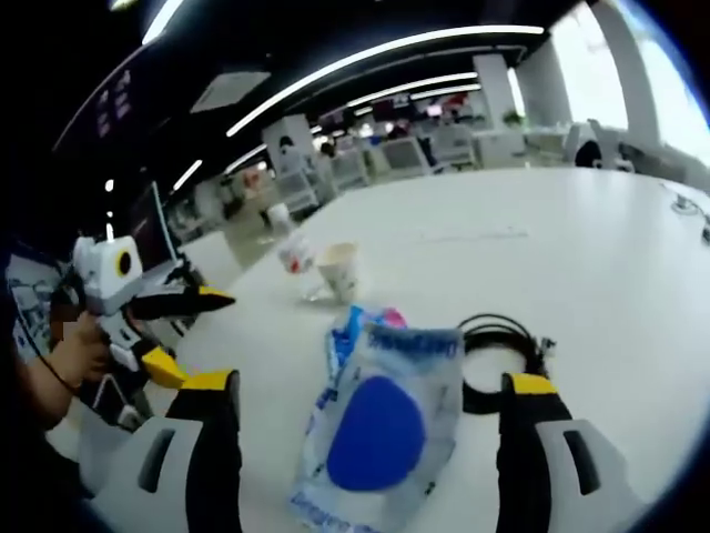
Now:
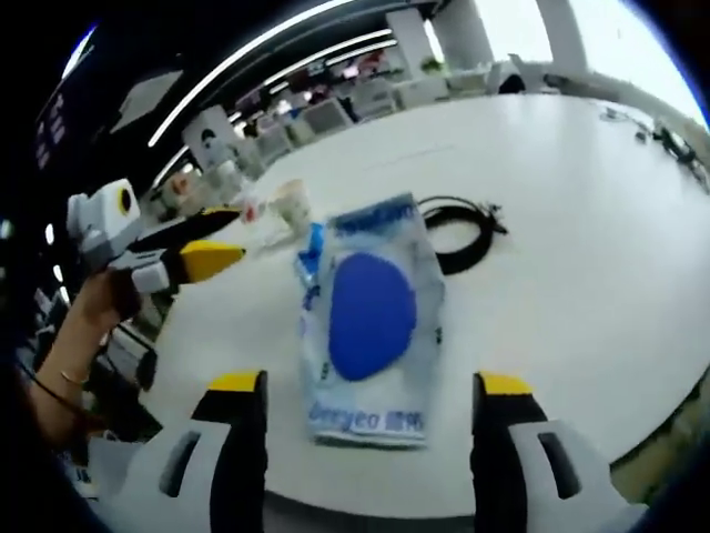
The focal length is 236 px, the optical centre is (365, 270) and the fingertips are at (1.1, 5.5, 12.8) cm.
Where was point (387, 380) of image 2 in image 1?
[370, 501]
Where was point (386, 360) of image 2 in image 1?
[376, 485]
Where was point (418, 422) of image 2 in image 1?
out of view
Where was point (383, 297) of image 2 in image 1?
[394, 430]
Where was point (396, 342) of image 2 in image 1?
[391, 475]
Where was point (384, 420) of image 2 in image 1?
[353, 529]
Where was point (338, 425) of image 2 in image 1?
[313, 517]
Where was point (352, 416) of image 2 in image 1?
[327, 516]
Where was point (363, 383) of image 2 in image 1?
[348, 494]
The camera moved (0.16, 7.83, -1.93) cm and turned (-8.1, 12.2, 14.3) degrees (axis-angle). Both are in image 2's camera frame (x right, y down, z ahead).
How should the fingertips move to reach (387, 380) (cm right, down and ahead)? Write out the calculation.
Match in image 1: (370, 501)
Lens distortion: too large to triangulate
Estimated depth: about 16.7 cm
Right of the camera: about 1.7 cm
Down from the camera: about 8.4 cm
Offset = (right, down, depth) - fingertips = (1.7, 8.4, 16.7) - (1.1, 5.5, 12.8) = (0.6, 2.9, 3.9) cm
Would the fingertips close on that exact spot? no
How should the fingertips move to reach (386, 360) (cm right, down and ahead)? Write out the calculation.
Match in image 1: (376, 485)
Lens distortion: too large to triangulate
Estimated depth: about 17.1 cm
Right of the camera: about 1.6 cm
Down from the camera: about 6.8 cm
Offset = (right, down, depth) - fingertips = (1.6, 6.8, 17.1) - (1.1, 5.5, 12.8) = (0.5, 1.3, 4.3) cm
Would the fingertips close on that exact spot? no
